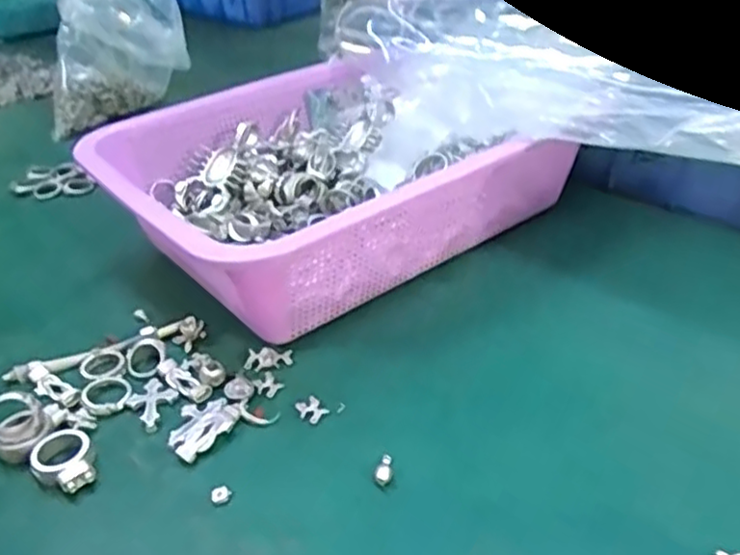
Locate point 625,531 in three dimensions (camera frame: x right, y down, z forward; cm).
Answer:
(10.1, 10.0, 27.3)

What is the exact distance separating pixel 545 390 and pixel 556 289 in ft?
0.28

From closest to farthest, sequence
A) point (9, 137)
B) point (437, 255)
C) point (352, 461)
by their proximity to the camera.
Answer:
point (352, 461) < point (437, 255) < point (9, 137)

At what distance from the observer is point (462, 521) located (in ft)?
0.93

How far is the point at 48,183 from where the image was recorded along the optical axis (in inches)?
23.06

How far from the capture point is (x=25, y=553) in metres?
0.28

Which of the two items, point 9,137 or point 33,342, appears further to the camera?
point 9,137

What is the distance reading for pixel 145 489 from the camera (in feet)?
1.00

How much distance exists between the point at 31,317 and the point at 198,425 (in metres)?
0.17

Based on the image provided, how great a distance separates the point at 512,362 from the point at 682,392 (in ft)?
0.27

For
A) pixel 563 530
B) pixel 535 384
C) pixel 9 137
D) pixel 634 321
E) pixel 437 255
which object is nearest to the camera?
pixel 563 530

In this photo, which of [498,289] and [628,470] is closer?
[628,470]

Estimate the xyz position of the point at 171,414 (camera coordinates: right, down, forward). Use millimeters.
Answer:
(-98, 68, 341)

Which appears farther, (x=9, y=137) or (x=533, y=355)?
(x=9, y=137)

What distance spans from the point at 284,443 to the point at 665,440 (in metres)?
0.17

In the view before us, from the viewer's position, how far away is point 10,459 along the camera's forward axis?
0.32 metres

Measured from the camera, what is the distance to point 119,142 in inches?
18.10

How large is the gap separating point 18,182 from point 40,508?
0.36 meters

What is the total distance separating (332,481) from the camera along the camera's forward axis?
30.2 cm

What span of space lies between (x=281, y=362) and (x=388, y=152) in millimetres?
183

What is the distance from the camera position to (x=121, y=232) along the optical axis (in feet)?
1.67

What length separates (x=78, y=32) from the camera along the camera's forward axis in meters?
0.69

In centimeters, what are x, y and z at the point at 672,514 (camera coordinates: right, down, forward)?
(12.2, 9.5, 27.9)
